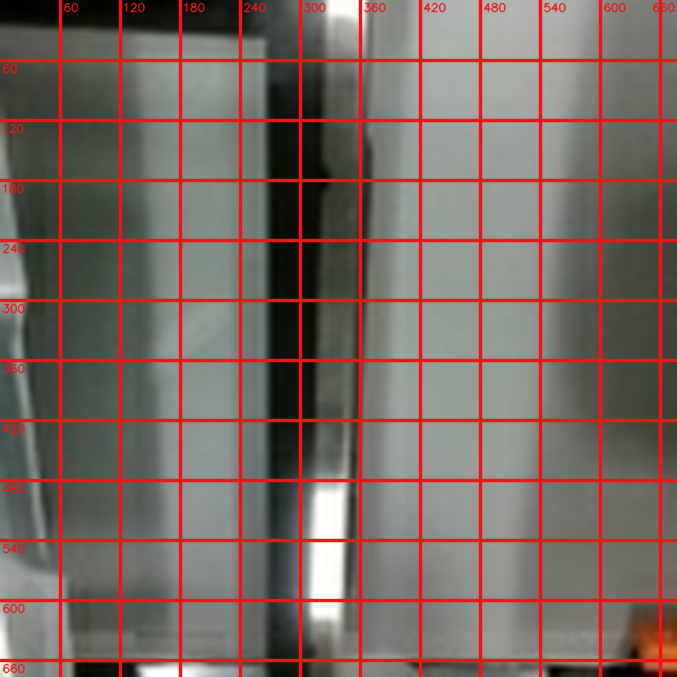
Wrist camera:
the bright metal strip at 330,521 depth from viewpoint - 33.2 centimetres
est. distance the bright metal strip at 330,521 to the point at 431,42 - 17.9 centimetres
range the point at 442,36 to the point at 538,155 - 5.2 centimetres
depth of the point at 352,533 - 35.6 centimetres
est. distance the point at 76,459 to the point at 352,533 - 11.9 centimetres
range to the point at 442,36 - 28.8 centimetres
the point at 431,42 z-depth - 28.9 centimetres
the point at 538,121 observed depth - 29.7 centimetres
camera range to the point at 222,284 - 32.5 centimetres
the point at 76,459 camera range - 35.7 centimetres
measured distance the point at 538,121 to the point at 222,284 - 12.9 centimetres
